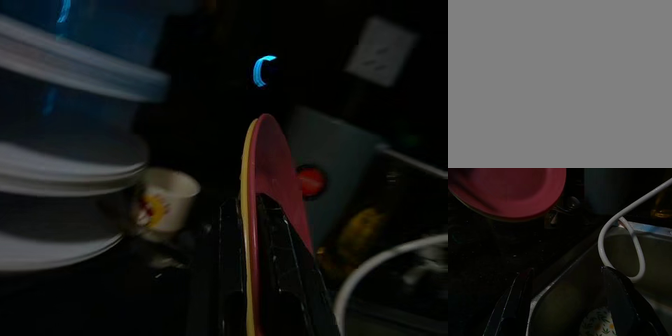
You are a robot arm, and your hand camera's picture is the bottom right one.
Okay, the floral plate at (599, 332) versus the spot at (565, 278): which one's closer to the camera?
spot at (565, 278)
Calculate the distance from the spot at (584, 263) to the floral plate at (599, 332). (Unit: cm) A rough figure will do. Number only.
16
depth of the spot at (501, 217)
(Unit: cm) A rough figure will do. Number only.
25
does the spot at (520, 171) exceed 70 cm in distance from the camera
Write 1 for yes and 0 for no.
0
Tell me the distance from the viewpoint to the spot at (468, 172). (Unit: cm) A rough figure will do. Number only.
25
